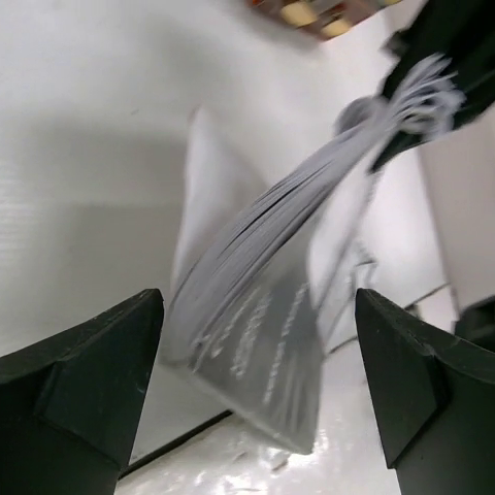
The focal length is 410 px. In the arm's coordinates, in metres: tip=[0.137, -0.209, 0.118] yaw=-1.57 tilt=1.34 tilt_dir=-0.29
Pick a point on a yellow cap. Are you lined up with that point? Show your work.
Yellow cap: at (336, 28)
Where the gripper would land if lowered vertically: (97, 326)
Offset right in the picture ≈ 0.230 m
Offset up in the picture ≈ 0.376 m
Picture right, in the arm's axes = (cos(yaw), sin(yaw)) = (cos(-1.57), sin(-1.57)) = (0.001, -1.000)
Picture up, in the arm's axes = (-sin(yaw), cos(yaw)) = (1.000, 0.001)
Move = offset right × picture right + offset up × picture up = 0.230 × (0.001, -1.000) + 0.376 × (1.000, 0.001) = (0.376, -0.230) m
Goal = tip + move = (0.137, -0.209) + (0.376, -0.230) = (0.513, -0.439) m
Length of the move = √(0.376² + (-0.230)²) = 0.441 m
Lined up (within 0.02 m)? 0.441 ≥ 0.02, so no
